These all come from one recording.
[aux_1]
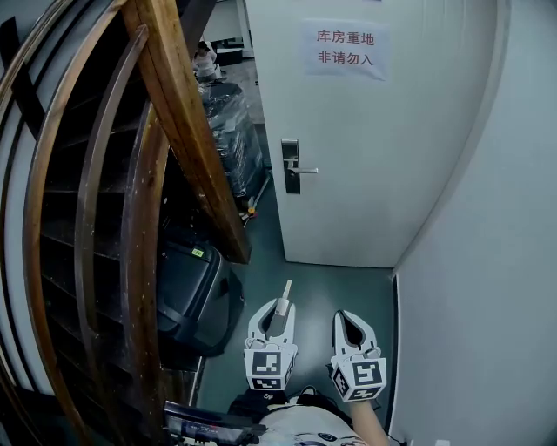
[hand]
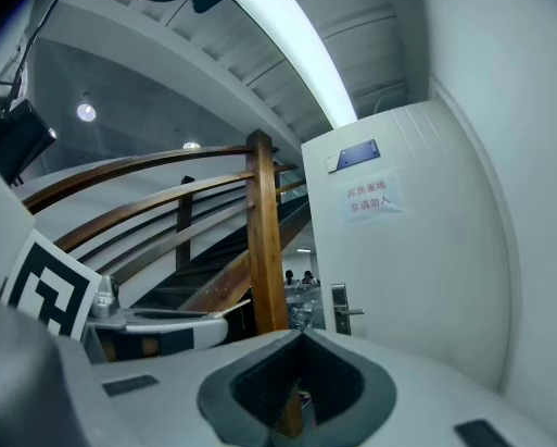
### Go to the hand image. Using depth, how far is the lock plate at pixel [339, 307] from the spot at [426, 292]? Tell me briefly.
Looks like 395 mm.

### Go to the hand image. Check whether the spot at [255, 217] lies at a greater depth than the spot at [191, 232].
yes

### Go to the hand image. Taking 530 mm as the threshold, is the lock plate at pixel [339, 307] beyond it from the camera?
yes

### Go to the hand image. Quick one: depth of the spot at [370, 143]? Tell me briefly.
Its depth is about 731 mm.

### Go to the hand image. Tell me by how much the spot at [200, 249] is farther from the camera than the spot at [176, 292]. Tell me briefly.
The spot at [200, 249] sits 1032 mm further back.

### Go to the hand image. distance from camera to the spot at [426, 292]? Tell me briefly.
I'd say 457 mm.

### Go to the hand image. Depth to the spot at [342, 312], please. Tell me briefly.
Estimated at 603 mm.

